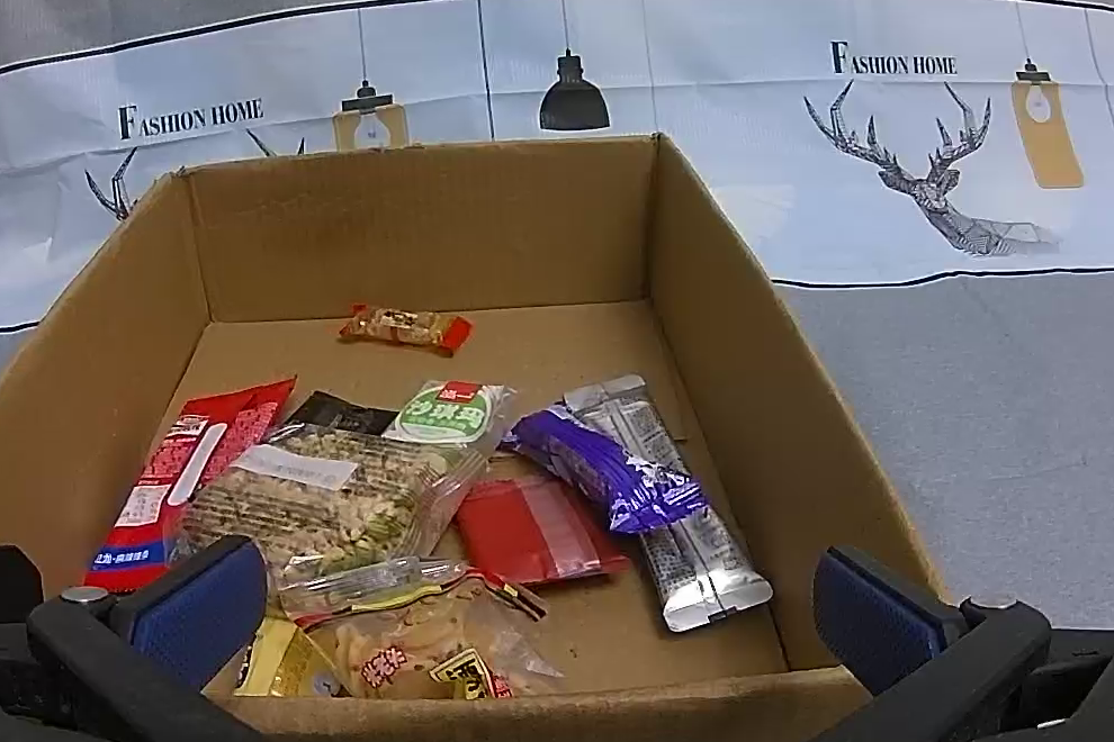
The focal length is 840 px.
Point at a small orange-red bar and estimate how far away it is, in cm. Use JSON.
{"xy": [404, 325], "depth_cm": 45.9}
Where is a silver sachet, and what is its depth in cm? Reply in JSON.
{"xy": [704, 573], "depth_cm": 29.7}
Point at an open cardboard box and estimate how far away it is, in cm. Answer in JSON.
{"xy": [785, 371], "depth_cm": 27.9}
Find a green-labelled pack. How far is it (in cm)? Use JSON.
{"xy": [450, 414], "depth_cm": 36.6}
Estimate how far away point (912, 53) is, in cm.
68.6
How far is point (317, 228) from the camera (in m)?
0.465
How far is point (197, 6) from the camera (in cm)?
62.7
